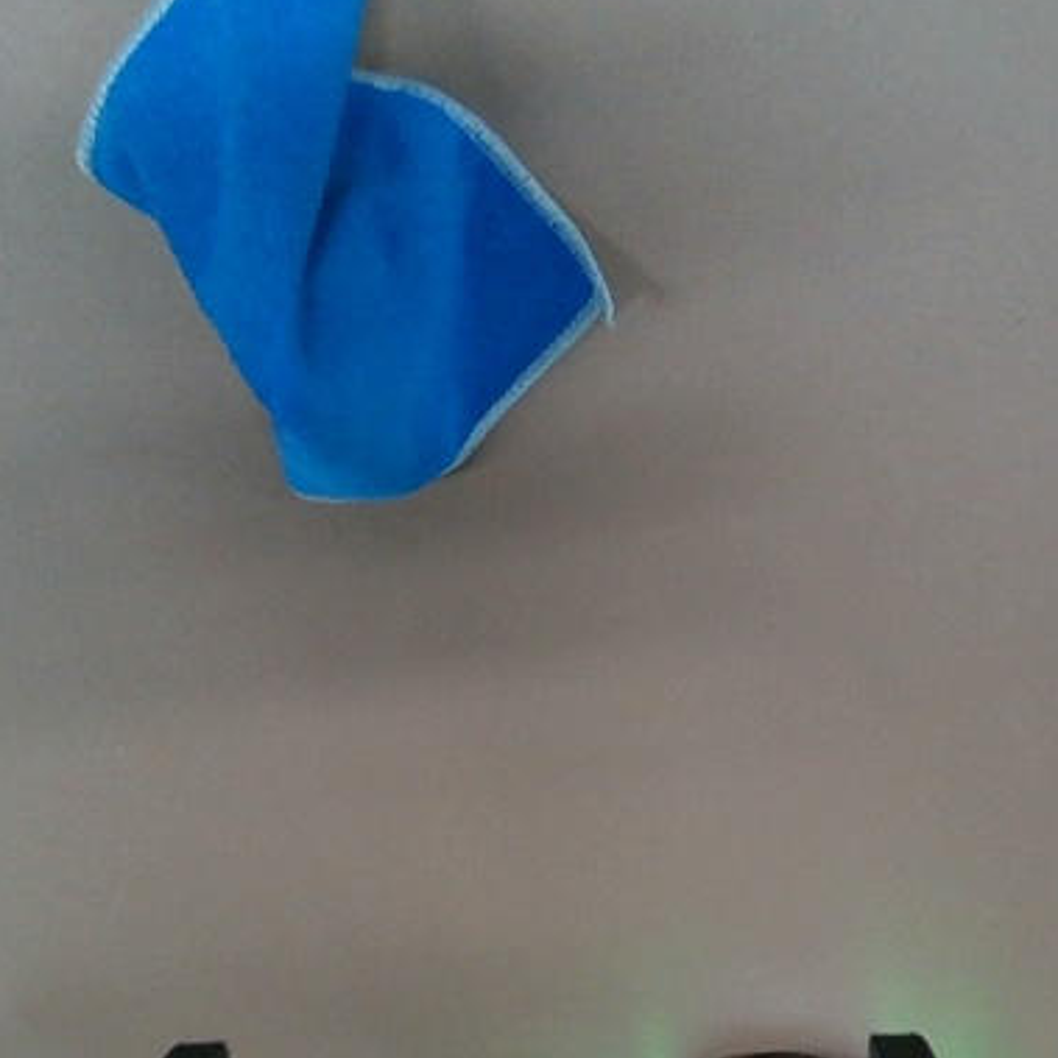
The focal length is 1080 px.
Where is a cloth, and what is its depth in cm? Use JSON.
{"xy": [386, 277], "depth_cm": 34.3}
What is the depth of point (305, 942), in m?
0.597
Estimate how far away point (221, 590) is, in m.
0.463
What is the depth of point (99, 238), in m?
0.380
